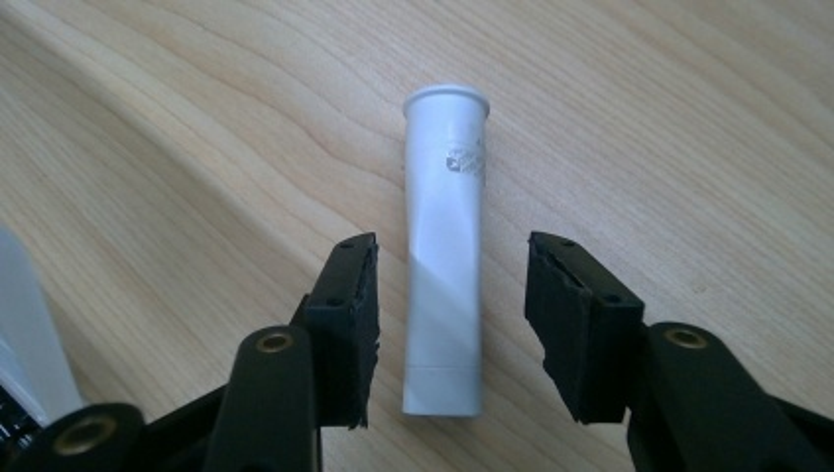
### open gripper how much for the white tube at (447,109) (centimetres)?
1.8 cm

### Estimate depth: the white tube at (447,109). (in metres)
0.118 m

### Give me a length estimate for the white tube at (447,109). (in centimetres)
8.7 cm

